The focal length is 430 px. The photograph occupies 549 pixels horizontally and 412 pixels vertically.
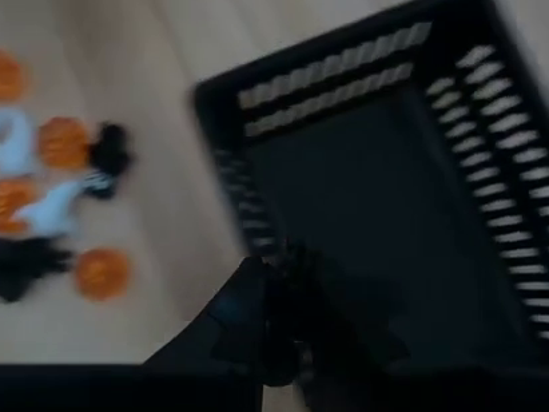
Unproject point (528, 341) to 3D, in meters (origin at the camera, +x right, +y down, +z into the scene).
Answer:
(0.104, 0.056, 0.185)

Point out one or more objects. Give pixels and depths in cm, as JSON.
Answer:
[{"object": "basket", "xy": [440, 198], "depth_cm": 19.5}]

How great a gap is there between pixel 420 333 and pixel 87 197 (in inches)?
6.16

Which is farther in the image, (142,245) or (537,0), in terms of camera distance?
(537,0)

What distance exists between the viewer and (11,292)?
0.177 m

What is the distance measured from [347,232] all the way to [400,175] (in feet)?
0.112

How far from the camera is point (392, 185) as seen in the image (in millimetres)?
196

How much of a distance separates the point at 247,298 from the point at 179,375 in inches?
1.80

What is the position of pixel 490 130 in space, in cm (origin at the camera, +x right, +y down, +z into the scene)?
(8.2, -2.9, 17.0)

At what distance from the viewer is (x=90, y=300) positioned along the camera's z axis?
0.611ft

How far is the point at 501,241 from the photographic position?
0.187 metres

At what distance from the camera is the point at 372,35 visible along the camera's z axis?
15.7 cm

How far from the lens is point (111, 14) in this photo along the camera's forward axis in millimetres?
205

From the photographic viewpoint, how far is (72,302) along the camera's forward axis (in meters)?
0.186

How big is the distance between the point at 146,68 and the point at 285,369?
0.159 m

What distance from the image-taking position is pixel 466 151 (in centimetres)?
18.6

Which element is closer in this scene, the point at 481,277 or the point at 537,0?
the point at 481,277

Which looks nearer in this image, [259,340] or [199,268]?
[259,340]
